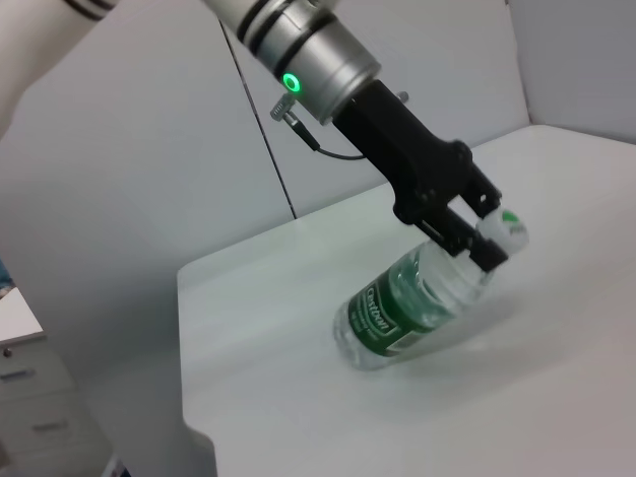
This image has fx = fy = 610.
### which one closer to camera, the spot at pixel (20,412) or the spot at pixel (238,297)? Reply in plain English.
In the depth comparison of the spot at pixel (20,412) and the spot at pixel (238,297), the closer one is the spot at pixel (238,297).

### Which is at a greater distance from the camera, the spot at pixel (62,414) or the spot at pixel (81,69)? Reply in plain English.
Comparing the spot at pixel (81,69) and the spot at pixel (62,414), the more distant object is the spot at pixel (62,414).

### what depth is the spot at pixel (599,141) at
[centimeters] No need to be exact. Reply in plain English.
Relative to the camera, the spot at pixel (599,141) sits at a depth of 80 cm.

